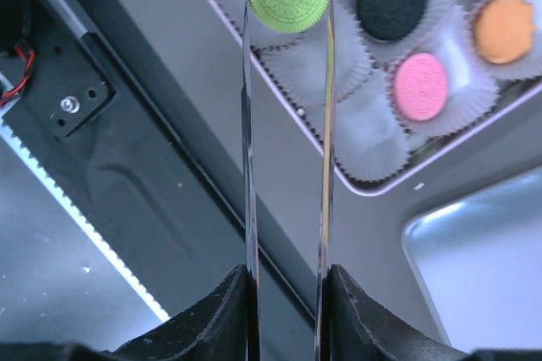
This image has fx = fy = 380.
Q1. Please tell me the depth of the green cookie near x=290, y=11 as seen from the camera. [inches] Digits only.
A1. 8

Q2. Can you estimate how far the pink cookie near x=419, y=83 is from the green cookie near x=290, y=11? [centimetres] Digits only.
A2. 10

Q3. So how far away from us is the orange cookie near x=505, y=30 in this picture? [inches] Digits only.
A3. 9

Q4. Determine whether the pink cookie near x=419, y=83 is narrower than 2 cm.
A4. nope

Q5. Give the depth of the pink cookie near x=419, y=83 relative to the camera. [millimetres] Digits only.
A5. 248

